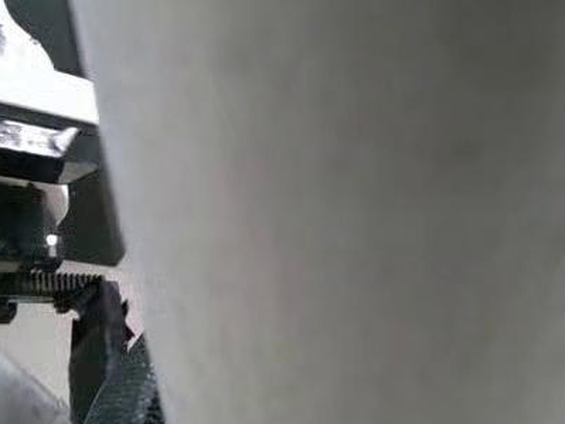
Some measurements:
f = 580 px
<question>Does the leg at <387, 189> lie beyond 30mm of the camera? Return JSON.</question>
<answer>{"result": true}</answer>
<question>Estimate depth: the spot at pixel <479, 314>. Use millimeters. A rough figure will do. Return JSON.</question>
<answer>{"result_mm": 49}</answer>
<question>Looking at this photo, is the spot at pixel <3, 423> farther from the camera than the spot at pixel <278, 240>? Return JSON.</question>
<answer>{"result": true}</answer>
<question>Please report the distance between the lens and the spot at pixel <332, 348>. Use millimeters. A rough figure will do. Return JSON.</question>
<answer>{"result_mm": 52}</answer>
<question>Find the depth of the spot at pixel <36, 402>. Use millimeters. A rough figure will do. Return JSON.</question>
<answer>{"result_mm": 325}</answer>
<question>Judge whether the spot at pixel <245, 210> lies more than 20mm away from the camera. Return JSON.</question>
<answer>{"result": true}</answer>
<question>Distance of the spot at pixel <177, 257> from the lens in millimeters? A rough figure will do. Return JSON.</question>
<answer>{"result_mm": 57}</answer>
